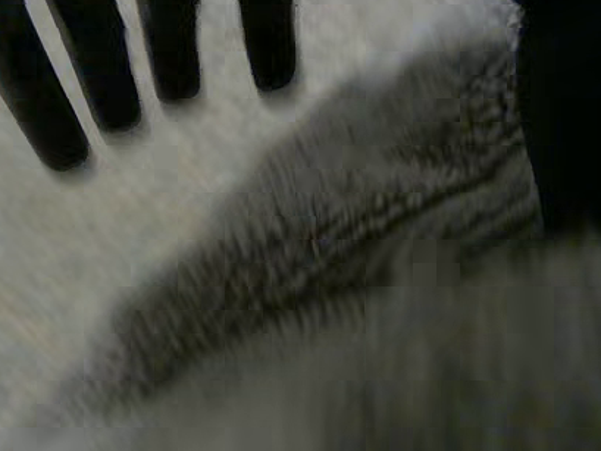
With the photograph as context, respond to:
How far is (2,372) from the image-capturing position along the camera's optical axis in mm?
461

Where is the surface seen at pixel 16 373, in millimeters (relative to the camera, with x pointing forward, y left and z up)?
(464, 238, -125)

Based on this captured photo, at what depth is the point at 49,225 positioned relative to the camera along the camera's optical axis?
46.6 centimetres

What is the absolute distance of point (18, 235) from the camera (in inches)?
18.16

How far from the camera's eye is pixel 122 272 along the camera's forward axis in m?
0.481

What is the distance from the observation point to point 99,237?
47.6 cm

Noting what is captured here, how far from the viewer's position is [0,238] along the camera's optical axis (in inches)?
18.04

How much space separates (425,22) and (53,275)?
1.285ft

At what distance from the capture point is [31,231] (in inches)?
18.25

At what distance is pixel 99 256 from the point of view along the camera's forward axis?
0.476m

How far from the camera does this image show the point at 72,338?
47.3cm

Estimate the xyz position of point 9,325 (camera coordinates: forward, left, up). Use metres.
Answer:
(0.462, 0.242, -0.083)

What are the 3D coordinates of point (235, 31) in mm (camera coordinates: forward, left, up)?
(495, 55, 162)
